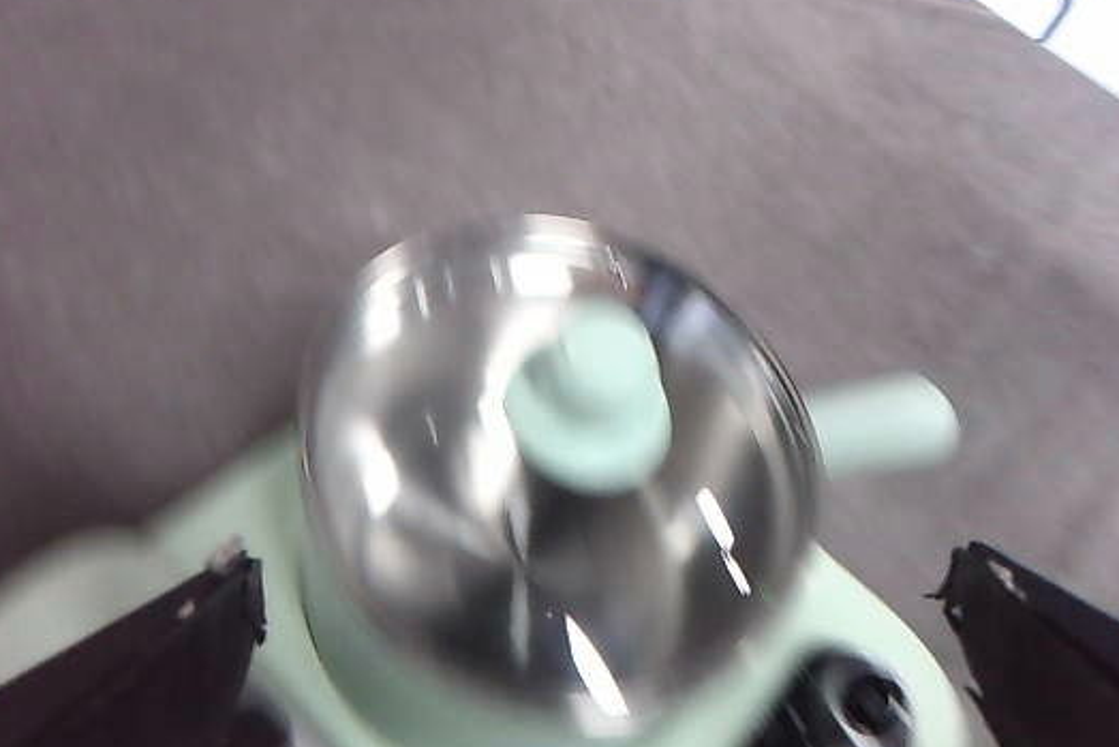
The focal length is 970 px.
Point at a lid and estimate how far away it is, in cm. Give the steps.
Location: (574, 452)
Endpoints: (326, 338), (779, 595)
Size in pixels = sqrt((779 - 326)^2 + (595 - 338)^2) = 521 px
Actual size: about 15.2 cm
Depth = focal length * actual size / size in pixels = 970 * 15.2 / 521 = 28.3 cm
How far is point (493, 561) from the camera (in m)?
0.265
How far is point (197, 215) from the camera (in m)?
0.482
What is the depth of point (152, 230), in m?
0.470
